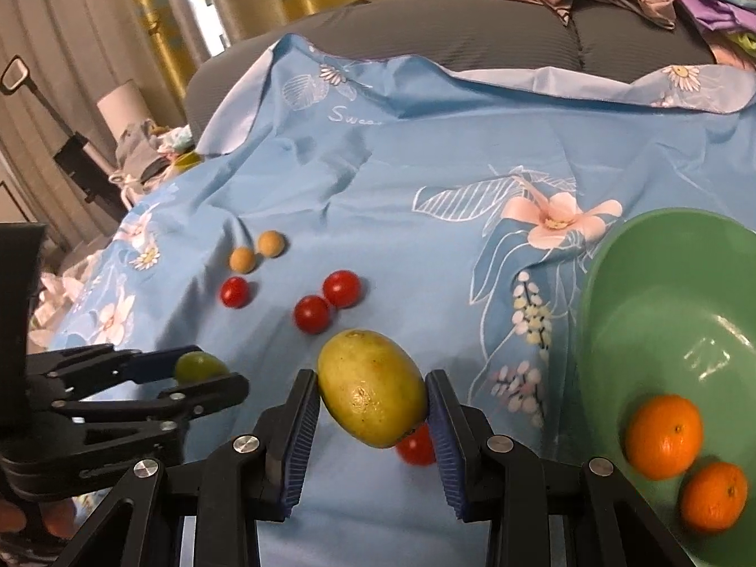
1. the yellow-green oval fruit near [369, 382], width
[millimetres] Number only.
32
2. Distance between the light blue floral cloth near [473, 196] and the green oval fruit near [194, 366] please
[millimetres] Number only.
246
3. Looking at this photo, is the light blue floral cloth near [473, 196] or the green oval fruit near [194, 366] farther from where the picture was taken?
light blue floral cloth
